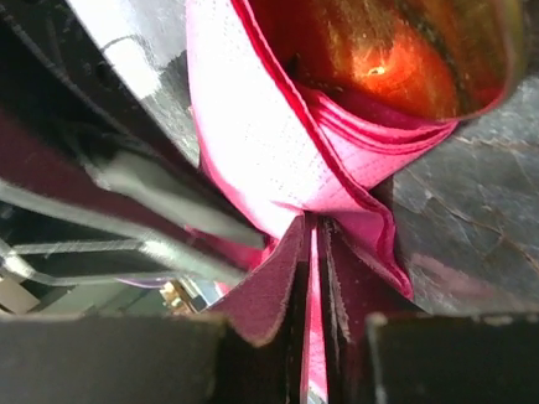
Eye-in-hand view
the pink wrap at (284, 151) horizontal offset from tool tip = Left by 7 mm.
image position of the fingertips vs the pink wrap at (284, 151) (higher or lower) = Lower.
